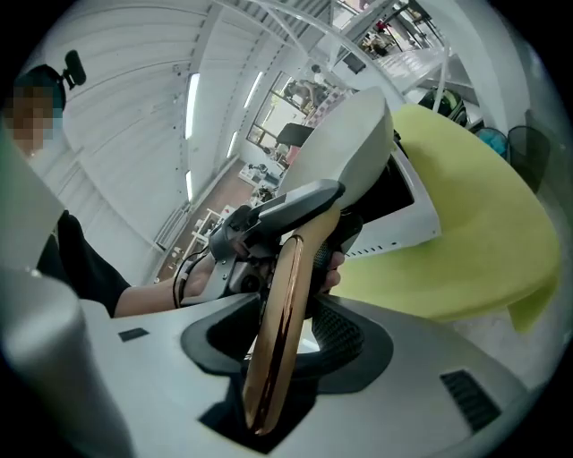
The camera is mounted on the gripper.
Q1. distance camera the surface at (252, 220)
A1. The depth is 0.155 m.

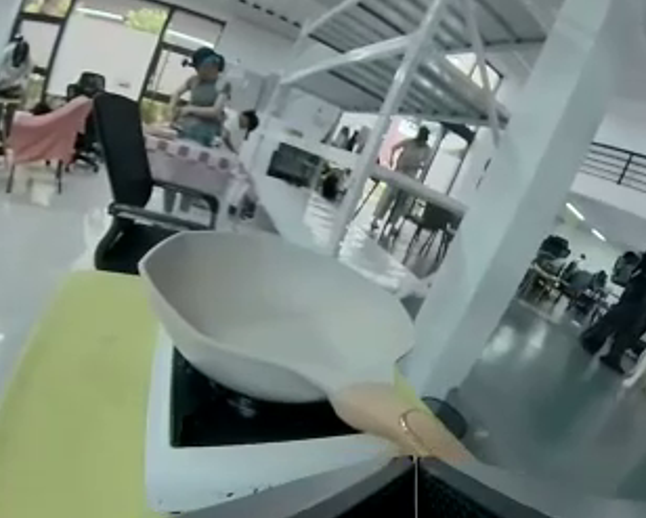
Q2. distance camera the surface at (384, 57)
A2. The depth is 1.055 m.

